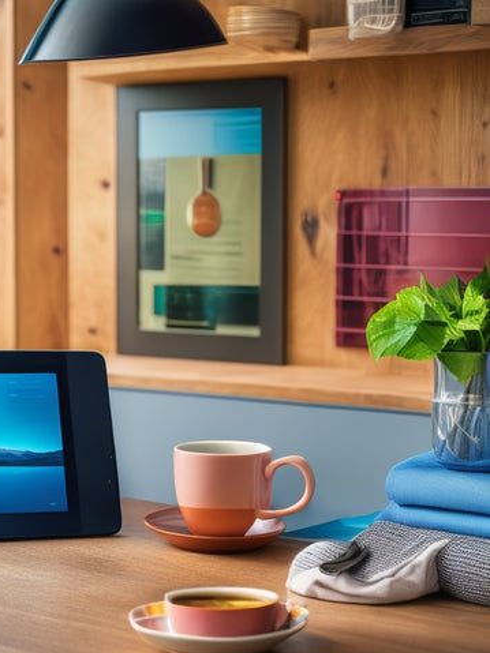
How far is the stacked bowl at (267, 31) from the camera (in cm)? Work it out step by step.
Endpoints: (226, 22), (300, 32)
True size: about 11.7 cm
Size in pixels = sqrt((300 - 226)^2 + (32 - 22)^2) = 75 px
Focal length: about 1690 px
Distance from the camera = focal length * true size / size in pixels = 1690 * 11.7 / 75 = 263.6 cm
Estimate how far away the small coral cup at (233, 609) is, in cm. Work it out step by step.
Endpoints: (165, 612), (288, 612)
True size: about 9.0 cm
Size in pixels = 288 - 165 = 123 px
Distance from the camera = focal length * true size / size in pixels = 1690 * 9.0 / 123 = 123.7 cm
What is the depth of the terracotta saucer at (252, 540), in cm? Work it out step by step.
Endpoints: (143, 518), (280, 534)
True size: about 12.4 cm
Size in pixels = sqrt((280 - 143)^2 + (534 - 518)^2) = 138 px
Distance from the camera = focal length * true size / size in pixels = 1690 * 12.4 / 138 = 151.9 cm
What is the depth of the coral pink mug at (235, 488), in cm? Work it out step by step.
Endpoints: (174, 488), (315, 488)
True size: about 12.4 cm
Size in pixels = 315 - 174 = 141 px
Distance from the camera = focal length * true size / size in pixels = 1690 * 12.4 / 141 = 148.6 cm
